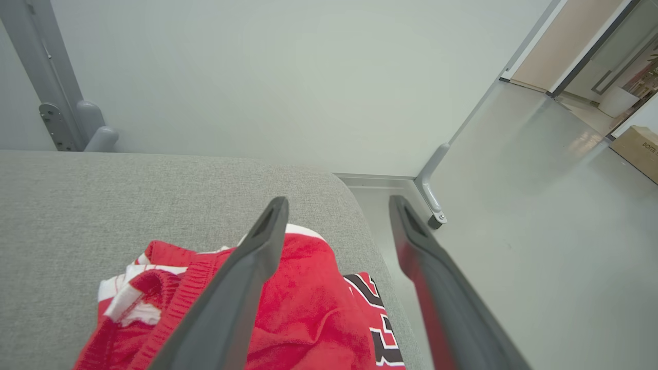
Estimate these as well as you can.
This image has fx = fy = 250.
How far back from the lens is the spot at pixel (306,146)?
718 millimeters

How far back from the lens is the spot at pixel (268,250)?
84 millimeters

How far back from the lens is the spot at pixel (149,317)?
159 millimeters

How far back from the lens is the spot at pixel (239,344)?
64 millimeters

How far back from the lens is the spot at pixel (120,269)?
205 millimeters

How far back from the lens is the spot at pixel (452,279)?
69 millimeters

